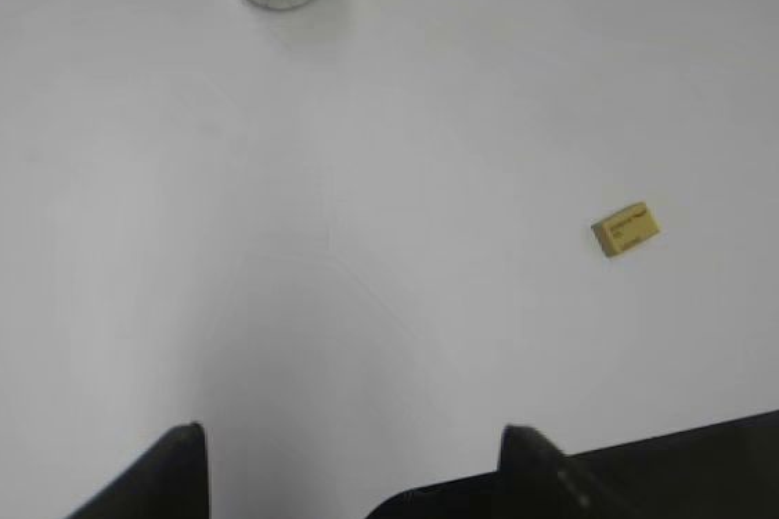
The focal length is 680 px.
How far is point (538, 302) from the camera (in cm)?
39.1
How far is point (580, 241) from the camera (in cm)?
39.9
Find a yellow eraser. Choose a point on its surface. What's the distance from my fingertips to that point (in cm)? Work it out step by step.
Where the fingertips would meet: pixel (349, 473), depth ≈ 12.0 cm
Yellow eraser: pixel (633, 226), depth ≈ 39.7 cm
Ahead = object depth − fingertip depth = 39.7 − 12.0 = 27.7 cm
Right of the fingertips ≈ 17.0 cm
Down from the fingertips ≈ -7.1 cm
Straight-line distance = √(ahead² + right² + down²) = √(27.7² + 17.0² + (-7.1)²) = 33.3 cm
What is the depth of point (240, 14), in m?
0.376
